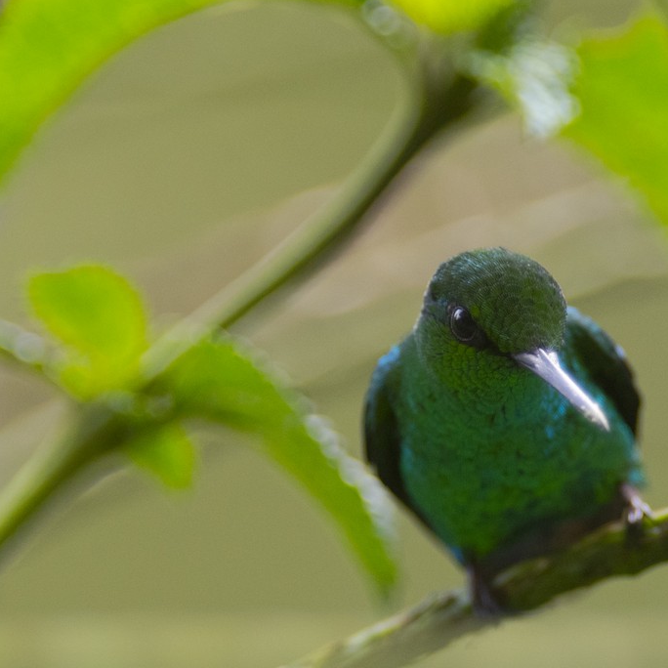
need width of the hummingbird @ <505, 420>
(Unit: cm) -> approximately 4.0 cm
